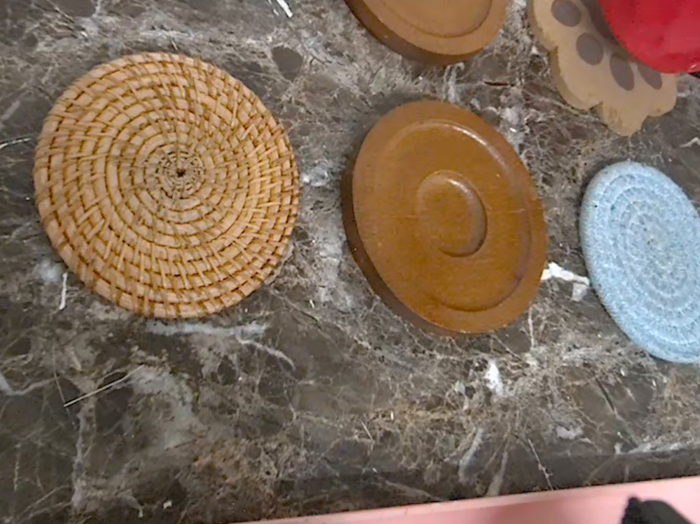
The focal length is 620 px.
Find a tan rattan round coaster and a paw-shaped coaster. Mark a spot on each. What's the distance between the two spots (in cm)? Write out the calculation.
Tan rattan round coaster: pixel (168, 187), depth ≈ 24.9 cm
Paw-shaped coaster: pixel (604, 81), depth ≈ 38.0 cm
Gap in the image plane ≈ 24.6 cm
Depth gap = 38.0 − 24.9 = 13.1 cm
Total distance = √(gap in the image plane² + depth gap²) = √(24.6² + 13.1²) = 27.9 cm
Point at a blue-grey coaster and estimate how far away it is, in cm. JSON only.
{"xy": [647, 242], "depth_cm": 34.9}
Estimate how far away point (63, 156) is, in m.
0.236
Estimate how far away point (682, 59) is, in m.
0.353
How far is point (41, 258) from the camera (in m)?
0.227
